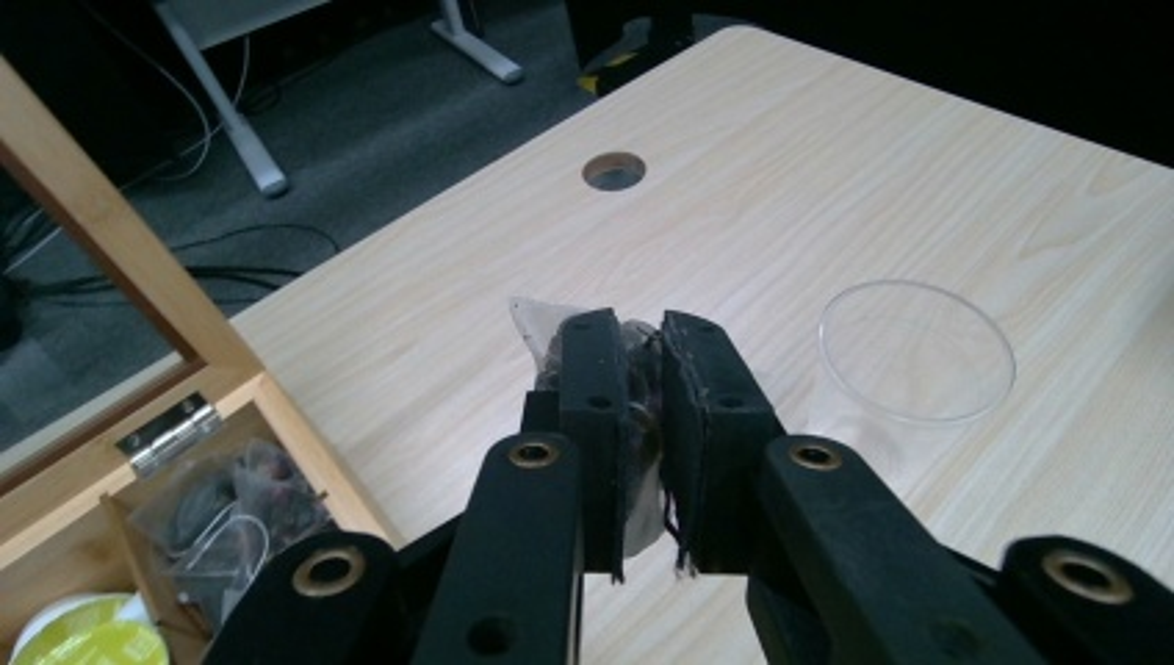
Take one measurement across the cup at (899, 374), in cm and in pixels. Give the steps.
True span ≈ 7.1 cm
Opposite edges: (829, 305), (959, 434)
Span in pixels = √((959 − 829)² + (434 − 305)²) = 183 px
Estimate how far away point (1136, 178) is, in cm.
41.2
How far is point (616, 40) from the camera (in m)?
1.658
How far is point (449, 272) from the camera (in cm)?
42.0
